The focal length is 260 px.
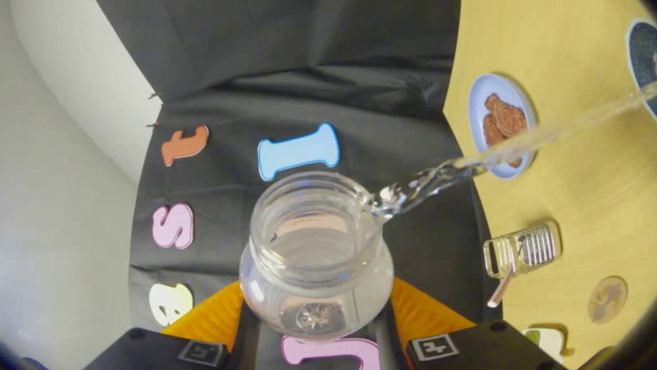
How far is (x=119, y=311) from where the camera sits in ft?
4.410

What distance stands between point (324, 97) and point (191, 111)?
748 mm

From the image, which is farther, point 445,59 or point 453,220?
point 445,59

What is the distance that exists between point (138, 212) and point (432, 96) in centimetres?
140.9

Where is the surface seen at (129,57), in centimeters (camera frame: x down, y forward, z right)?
(-77.9, 96.6, -107.8)

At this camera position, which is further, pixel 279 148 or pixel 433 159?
pixel 279 148

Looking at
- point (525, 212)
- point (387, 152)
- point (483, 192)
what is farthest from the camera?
point (387, 152)

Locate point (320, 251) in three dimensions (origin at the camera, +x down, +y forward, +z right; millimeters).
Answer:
(29, 96, -3)

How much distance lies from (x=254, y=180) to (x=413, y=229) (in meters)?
0.580

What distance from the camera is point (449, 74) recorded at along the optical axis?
876 mm

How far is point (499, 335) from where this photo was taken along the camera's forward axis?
6.3 cm

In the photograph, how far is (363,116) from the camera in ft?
3.020

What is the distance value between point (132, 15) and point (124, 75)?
0.492 m

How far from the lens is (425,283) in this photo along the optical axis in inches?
25.66

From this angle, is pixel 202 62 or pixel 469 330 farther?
pixel 202 62

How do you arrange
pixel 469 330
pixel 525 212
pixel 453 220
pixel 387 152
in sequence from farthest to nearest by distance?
1. pixel 387 152
2. pixel 453 220
3. pixel 525 212
4. pixel 469 330

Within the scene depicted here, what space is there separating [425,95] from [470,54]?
0.444 m

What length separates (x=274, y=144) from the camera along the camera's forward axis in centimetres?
98.9

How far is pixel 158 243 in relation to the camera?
91.0cm

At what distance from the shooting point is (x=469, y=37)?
1.424 feet

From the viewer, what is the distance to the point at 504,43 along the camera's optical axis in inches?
12.64

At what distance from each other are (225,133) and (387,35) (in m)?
0.849

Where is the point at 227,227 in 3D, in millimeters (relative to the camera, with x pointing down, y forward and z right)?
(172, 866, -350)
